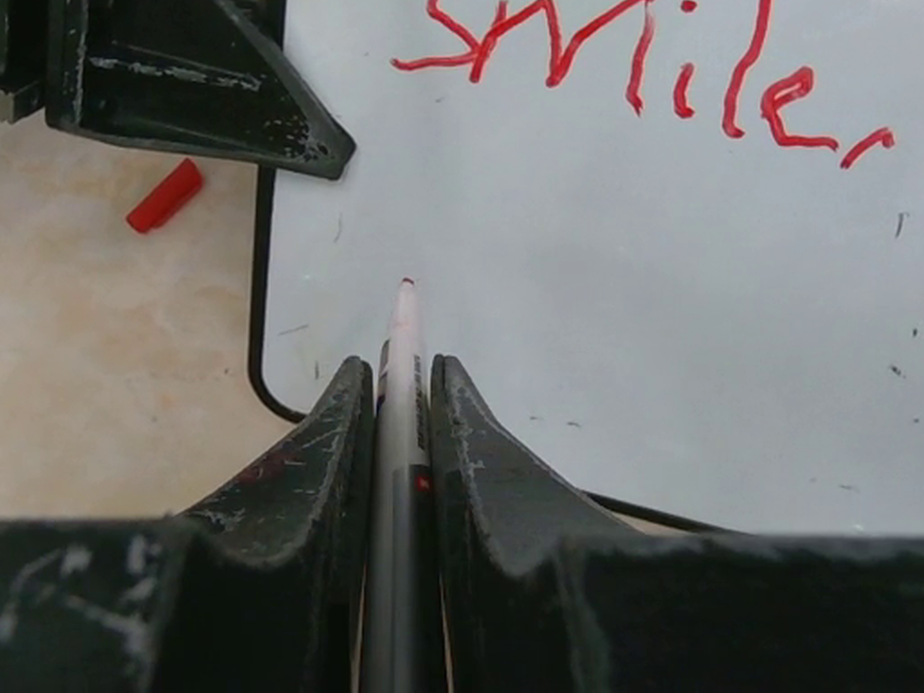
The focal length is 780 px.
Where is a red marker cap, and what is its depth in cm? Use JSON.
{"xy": [182, 184], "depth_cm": 37.0}
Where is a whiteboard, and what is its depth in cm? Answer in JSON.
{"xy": [802, 346], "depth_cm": 24.1}
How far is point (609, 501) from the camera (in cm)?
28.0
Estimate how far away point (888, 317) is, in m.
0.23
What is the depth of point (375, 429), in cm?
12.8
